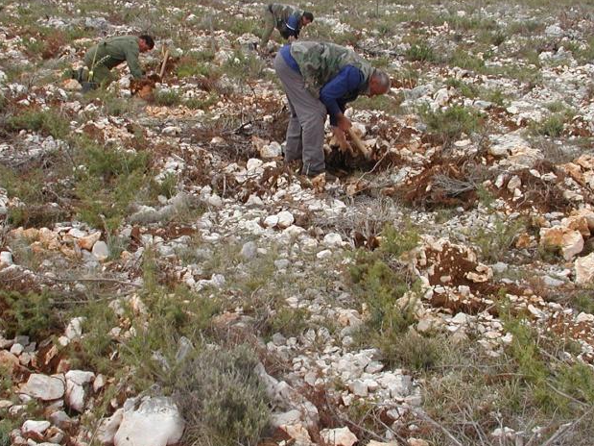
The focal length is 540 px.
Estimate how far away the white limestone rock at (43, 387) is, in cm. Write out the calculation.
Endpoints: (22, 387), (64, 393)
Real span ≈ 18.9 cm
Span in the image = √((64 - 22)² + (393 - 387)²) = 42 px
Distance from the camera = focal length · real span / span in the image = 540 · 18.9 / 42 = 243.0 cm
